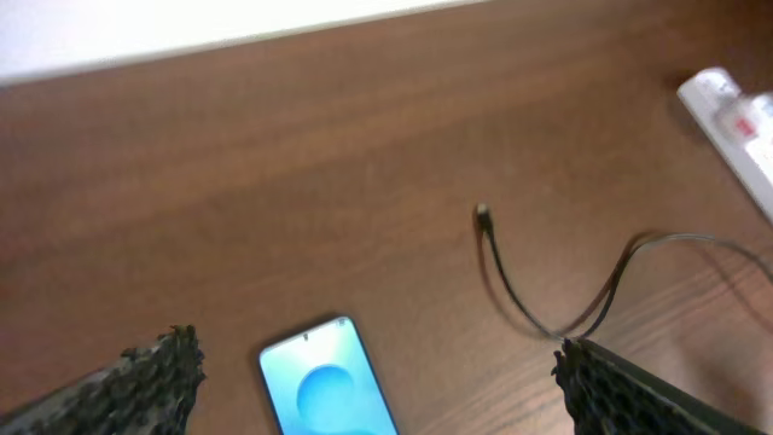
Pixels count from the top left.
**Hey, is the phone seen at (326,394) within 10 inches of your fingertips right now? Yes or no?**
Yes.

